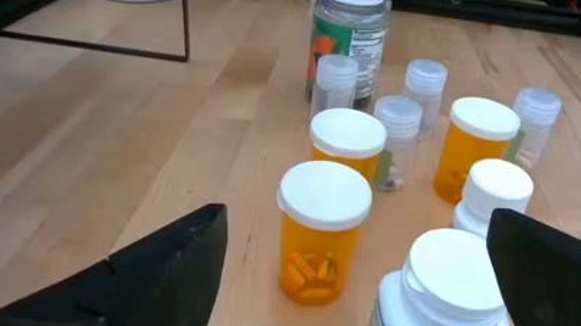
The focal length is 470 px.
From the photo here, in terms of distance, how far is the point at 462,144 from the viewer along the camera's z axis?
12.51 inches

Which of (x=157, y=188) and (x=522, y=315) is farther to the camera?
(x=157, y=188)

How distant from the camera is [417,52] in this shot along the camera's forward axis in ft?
1.940

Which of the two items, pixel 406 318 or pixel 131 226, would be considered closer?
pixel 406 318

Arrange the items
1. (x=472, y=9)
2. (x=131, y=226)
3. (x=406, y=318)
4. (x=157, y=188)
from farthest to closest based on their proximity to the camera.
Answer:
1. (x=472, y=9)
2. (x=157, y=188)
3. (x=131, y=226)
4. (x=406, y=318)

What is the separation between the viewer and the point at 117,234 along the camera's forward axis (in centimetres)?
29.1

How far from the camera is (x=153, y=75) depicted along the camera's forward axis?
0.470 meters

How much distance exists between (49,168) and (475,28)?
24.45 inches

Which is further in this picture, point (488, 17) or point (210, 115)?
point (488, 17)

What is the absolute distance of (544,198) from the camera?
0.356 metres

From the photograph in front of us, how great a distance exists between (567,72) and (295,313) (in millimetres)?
529

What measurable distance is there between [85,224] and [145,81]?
0.203 metres

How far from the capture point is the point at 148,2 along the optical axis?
25.51 inches

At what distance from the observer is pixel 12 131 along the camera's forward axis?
0.371 m

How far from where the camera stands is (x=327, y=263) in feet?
0.806

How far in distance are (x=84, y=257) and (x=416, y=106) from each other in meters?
0.235

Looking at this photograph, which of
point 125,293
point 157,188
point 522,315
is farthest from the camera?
point 157,188

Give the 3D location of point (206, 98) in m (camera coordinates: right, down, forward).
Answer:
(-0.078, -0.061, 0.441)

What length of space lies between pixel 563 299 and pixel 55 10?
65.2 centimetres

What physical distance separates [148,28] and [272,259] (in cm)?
40.0

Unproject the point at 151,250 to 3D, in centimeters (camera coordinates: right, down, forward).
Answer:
(-2.3, 1.5, 8.1)

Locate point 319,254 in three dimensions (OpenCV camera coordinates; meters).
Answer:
(0.016, 0.047, 0.242)

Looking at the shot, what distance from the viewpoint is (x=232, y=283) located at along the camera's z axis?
0.878 ft
